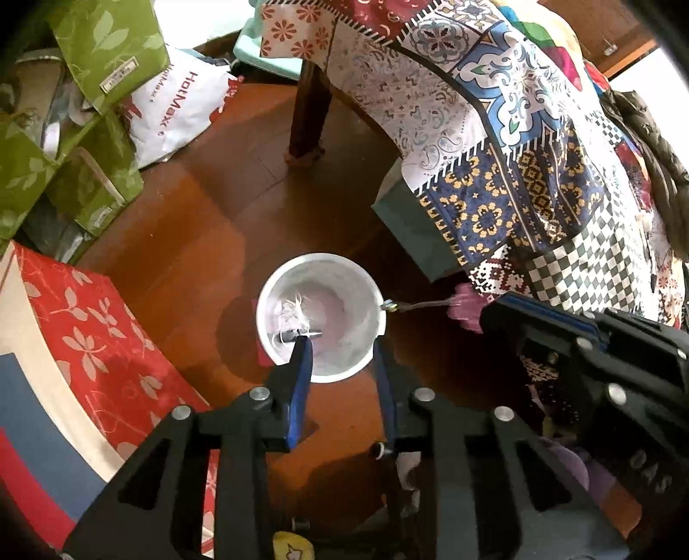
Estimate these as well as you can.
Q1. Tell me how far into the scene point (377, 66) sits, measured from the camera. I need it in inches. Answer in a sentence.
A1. Point (377, 66) appears at a camera distance of 9.2 inches.

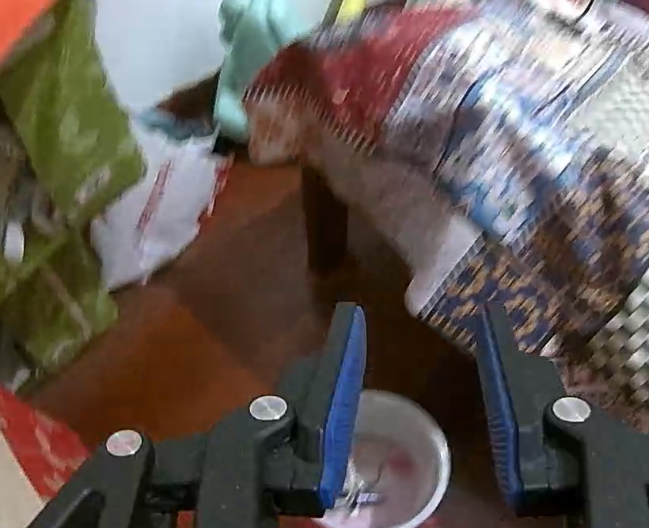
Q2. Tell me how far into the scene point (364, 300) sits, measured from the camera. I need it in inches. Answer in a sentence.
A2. Point (364, 300) appears at a camera distance of 34.8 inches.

